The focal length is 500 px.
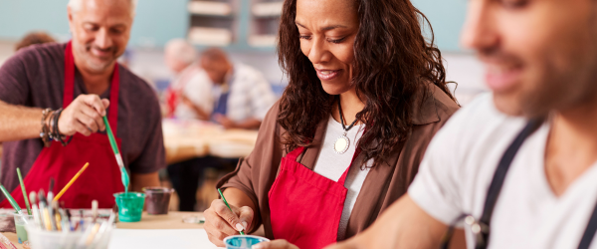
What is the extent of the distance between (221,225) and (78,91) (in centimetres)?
97

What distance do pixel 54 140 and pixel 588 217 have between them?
1.67 metres

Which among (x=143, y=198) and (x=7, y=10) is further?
(x=7, y=10)

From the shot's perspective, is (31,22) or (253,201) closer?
(253,201)

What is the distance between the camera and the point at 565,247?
0.75m

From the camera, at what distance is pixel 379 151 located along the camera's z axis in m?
1.37

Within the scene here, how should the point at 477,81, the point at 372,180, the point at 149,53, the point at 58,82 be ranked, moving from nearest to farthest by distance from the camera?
the point at 372,180 → the point at 58,82 → the point at 477,81 → the point at 149,53

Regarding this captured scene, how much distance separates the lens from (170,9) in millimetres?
6156

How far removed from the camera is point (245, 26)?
6.43 m

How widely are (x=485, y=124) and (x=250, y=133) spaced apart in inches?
139

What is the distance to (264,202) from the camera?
5.21ft

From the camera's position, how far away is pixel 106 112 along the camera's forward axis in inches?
76.8

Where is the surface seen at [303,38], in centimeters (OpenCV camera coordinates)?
(2, -25, 147)

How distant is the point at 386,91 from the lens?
141cm

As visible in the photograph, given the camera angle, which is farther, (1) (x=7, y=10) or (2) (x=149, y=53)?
(2) (x=149, y=53)

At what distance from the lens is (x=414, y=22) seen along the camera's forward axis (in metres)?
1.46

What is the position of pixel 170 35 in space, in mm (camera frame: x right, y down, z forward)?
(-1582, -1102, 6203)

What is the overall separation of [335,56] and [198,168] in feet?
10.3

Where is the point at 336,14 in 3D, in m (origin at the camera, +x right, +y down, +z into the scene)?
(0.10, -0.30, 1.36)

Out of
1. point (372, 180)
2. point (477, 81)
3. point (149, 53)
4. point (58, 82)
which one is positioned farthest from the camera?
point (149, 53)

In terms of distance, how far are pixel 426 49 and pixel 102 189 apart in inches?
49.0

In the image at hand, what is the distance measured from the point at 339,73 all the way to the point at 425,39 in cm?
32

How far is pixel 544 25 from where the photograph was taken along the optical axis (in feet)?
2.15
